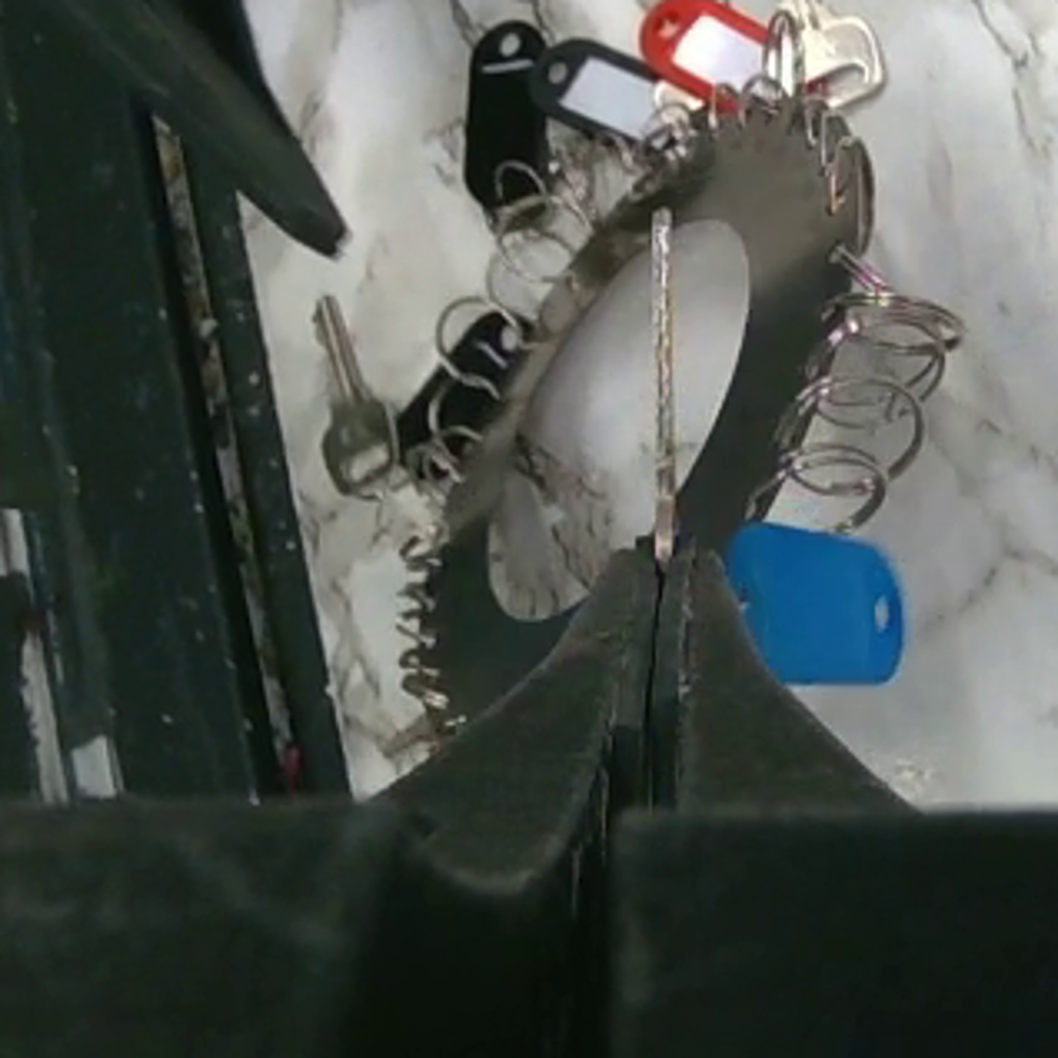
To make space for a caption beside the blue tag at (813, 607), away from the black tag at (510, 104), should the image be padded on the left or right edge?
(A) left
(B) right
(B)

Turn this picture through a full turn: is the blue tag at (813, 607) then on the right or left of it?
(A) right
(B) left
(A)

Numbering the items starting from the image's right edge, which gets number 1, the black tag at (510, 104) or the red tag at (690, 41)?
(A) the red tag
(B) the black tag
(A)

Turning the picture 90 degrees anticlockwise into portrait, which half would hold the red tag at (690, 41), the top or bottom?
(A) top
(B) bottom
(A)

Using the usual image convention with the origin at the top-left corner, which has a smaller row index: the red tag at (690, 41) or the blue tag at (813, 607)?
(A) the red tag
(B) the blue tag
(A)

